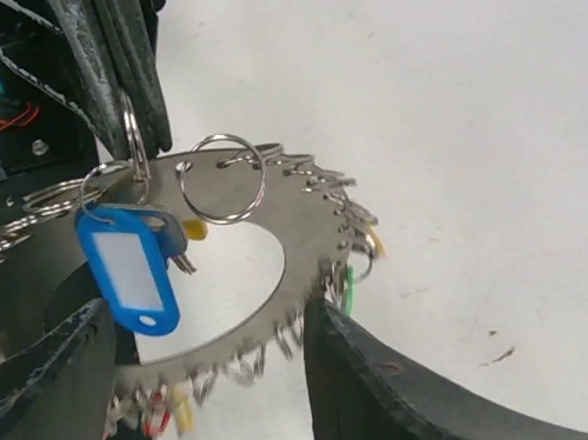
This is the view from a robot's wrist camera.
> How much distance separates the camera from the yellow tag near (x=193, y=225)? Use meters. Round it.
I'd say 0.16 meters.
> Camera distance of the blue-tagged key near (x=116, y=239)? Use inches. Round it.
Close to 6 inches.
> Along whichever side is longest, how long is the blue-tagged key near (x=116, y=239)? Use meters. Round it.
Roughly 0.04 meters.
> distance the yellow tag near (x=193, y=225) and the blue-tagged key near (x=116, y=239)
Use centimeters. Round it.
It comes to 2 centimeters.
